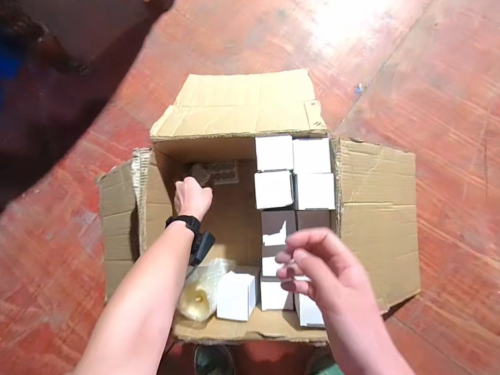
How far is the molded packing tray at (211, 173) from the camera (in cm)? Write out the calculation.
Edge pixels: (188, 175), (238, 171)
Actual span ≈ 14.5 cm
Span in the image = √((238 − 188)² + (175 − 171)²) = 50 px
Focal length ≈ 250 px
Depth = focal length × actual span / span in the image = 250 × 14.5 / 50 = 72.5 cm
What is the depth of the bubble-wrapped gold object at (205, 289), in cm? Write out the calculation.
Edge pixels: (218, 258), (191, 320)
Actual span ≈ 16.7 cm
Span in the image = √((218 − 191)² + (320 − 258)²) = 68 px
Depth = focal length × actual span / span in the image = 250 × 16.7 / 68 = 61.4 cm
